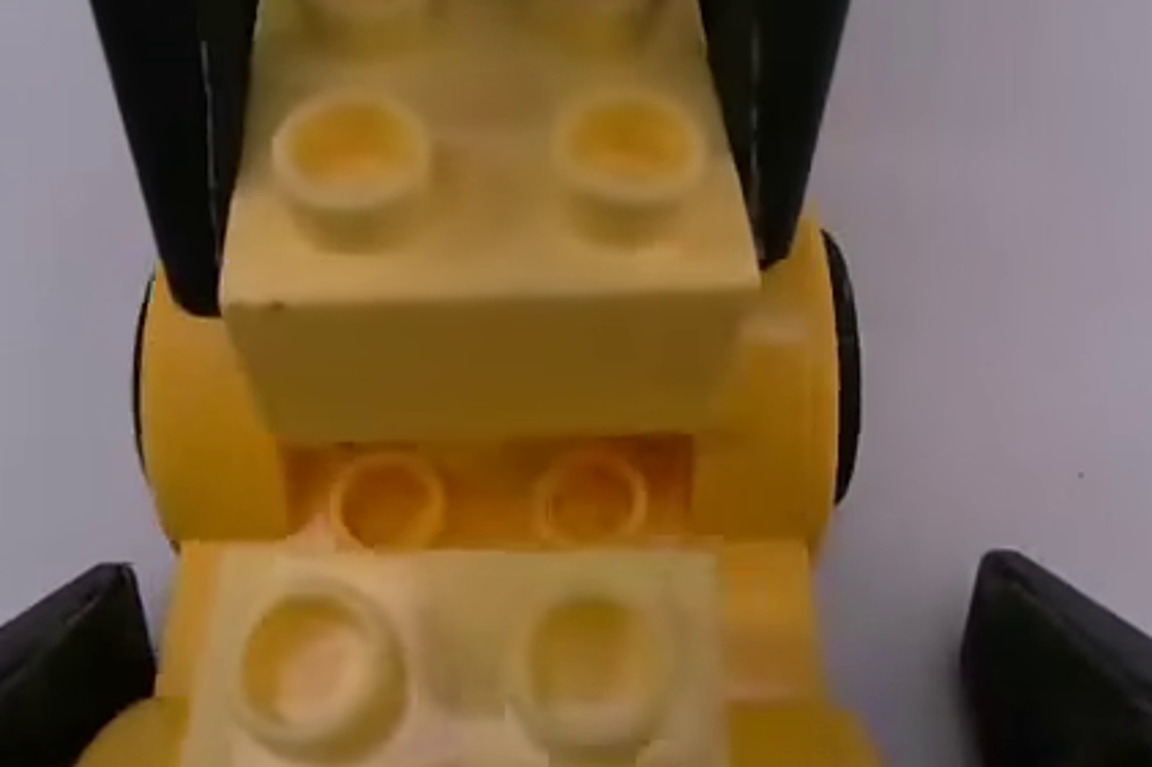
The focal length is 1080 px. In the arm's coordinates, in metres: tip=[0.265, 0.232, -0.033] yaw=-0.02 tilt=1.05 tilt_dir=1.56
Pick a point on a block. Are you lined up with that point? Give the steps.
Block: at (490, 241)
Where the gripper would land if it went straight down: (559, 620)
Error right in the picture ≈ -0.003 m
Error up in the picture ≈ 0.011 m
Picture right, in the arm's axes = (cos(yaw), sin(yaw)) = (cos(-0.02), sin(-0.02)) = (1.000, -0.020)
Picture up, in the arm's axes = (-sin(yaw), cos(yaw)) = (0.020, 1.000)
Move = error right × picture right + error up × picture up = -0.003 × (1.000, -0.020) + 0.011 × (0.020, 1.000) = (-0.003, 0.011) m
Goal = tip + move = (0.265, 0.232) + (-0.003, 0.011) = (0.262, 0.243) m
Distance to move = √((-0.003)² + 0.011²) = 0.011 m
Lined up (within 0.02 m)? 0.011 < 0.02, so yes
